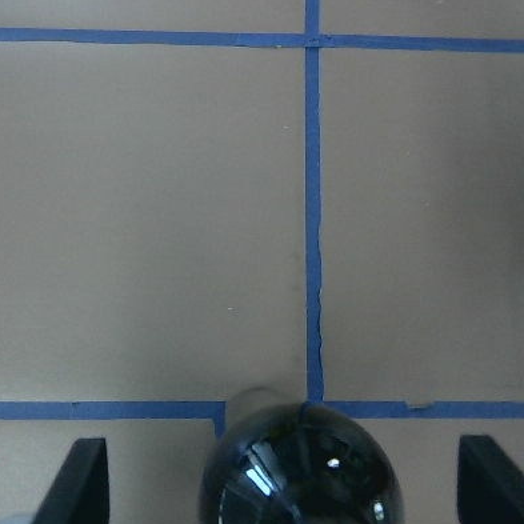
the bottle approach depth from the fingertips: 3.4cm
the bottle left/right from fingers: 0.8cm right
